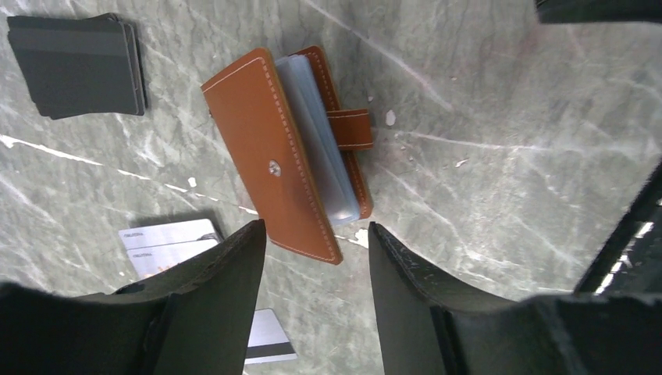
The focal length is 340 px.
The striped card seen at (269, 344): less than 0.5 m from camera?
Yes.
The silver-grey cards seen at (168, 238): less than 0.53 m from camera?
Yes.
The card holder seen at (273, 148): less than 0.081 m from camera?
No.
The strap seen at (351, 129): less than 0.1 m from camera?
No.
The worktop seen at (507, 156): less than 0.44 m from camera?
Yes.
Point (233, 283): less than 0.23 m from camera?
Yes.
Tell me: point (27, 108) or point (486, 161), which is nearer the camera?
Point (486, 161).
